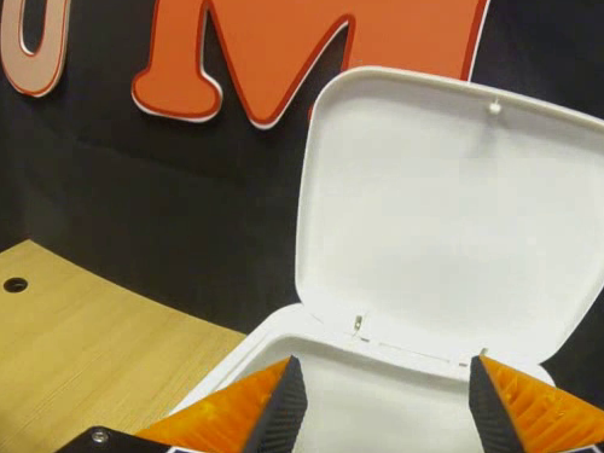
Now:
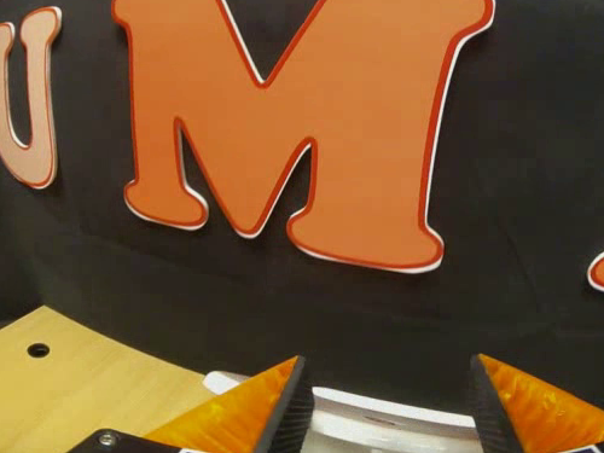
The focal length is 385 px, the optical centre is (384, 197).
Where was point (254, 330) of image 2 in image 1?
[251, 244]
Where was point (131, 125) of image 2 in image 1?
[154, 11]
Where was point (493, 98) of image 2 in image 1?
out of view
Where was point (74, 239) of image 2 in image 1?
[69, 150]
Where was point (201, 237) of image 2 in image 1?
[208, 132]
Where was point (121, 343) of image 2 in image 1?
[104, 275]
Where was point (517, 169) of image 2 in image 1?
[560, 69]
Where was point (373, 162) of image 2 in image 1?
[412, 46]
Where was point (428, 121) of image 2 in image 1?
[475, 6]
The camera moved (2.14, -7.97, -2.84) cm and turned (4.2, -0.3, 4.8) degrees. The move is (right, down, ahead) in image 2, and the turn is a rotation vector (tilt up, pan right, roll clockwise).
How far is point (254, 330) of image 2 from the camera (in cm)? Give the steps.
Match in image 1: (251, 244)
Lens distortion: too large to triangulate
Estimated depth ≈ 43.4 cm
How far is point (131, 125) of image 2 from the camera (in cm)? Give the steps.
Match in image 1: (154, 11)
Lens distortion: too large to triangulate
Estimated depth ≈ 32.3 cm
